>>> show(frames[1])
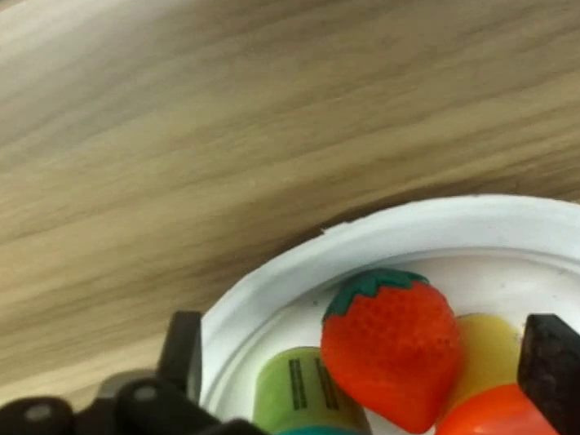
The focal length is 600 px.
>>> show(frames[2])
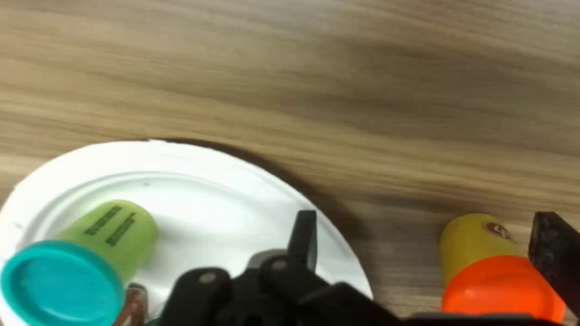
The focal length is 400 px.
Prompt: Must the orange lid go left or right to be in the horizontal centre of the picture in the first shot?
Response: left

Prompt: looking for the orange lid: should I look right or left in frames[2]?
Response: right

